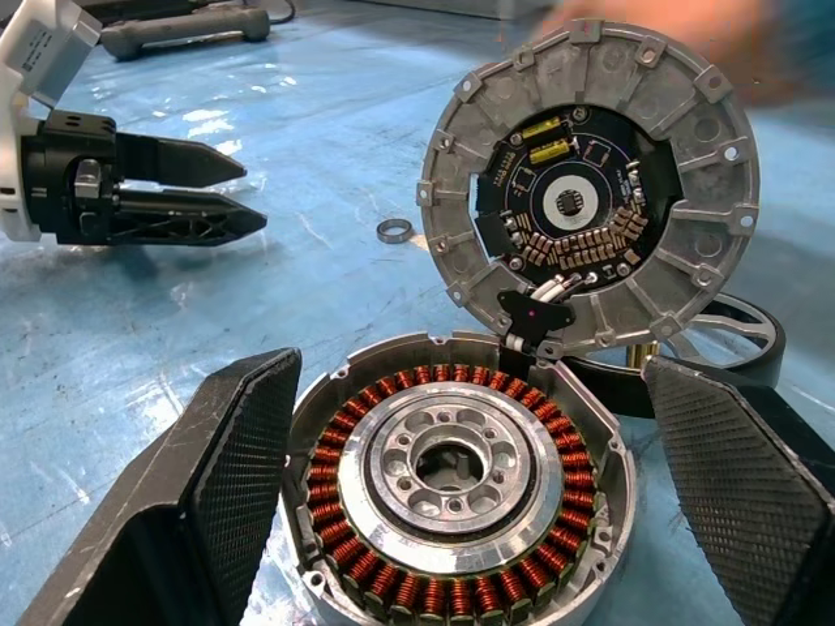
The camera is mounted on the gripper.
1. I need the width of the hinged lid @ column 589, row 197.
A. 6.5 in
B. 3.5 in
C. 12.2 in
B
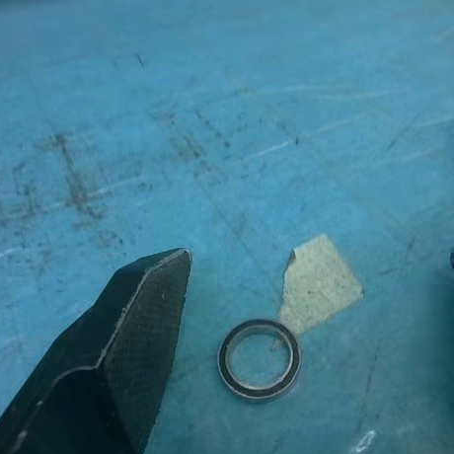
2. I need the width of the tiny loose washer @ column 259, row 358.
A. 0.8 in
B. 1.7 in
A
